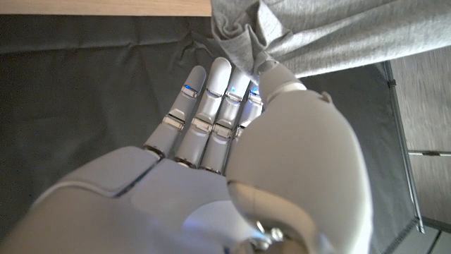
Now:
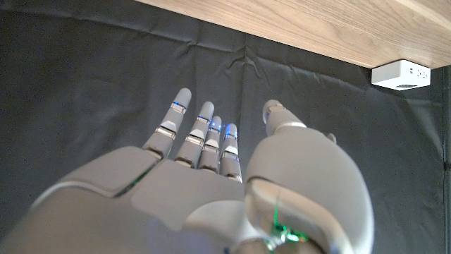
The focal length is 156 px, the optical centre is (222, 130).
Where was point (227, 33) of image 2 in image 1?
[167, 22]
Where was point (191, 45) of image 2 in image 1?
[132, 47]
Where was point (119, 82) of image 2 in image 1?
[66, 112]
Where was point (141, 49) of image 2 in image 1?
[78, 69]
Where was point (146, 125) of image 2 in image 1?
[115, 145]
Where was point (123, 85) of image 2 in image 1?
[72, 114]
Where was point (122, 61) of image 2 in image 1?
[60, 89]
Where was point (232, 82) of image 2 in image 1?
[188, 72]
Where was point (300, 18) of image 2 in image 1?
out of view
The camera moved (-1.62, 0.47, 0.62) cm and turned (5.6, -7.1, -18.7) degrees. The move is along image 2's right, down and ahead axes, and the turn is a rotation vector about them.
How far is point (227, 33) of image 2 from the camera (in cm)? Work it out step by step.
Match in image 1: (167, 22)
Lens distortion: small, but non-square pixels can throw off triangulation
Depth: about 33.6 cm
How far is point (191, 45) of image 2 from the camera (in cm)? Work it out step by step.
Match in image 1: (132, 47)
Lens distortion: small, but non-square pixels can throw off triangulation
Depth: about 30.8 cm
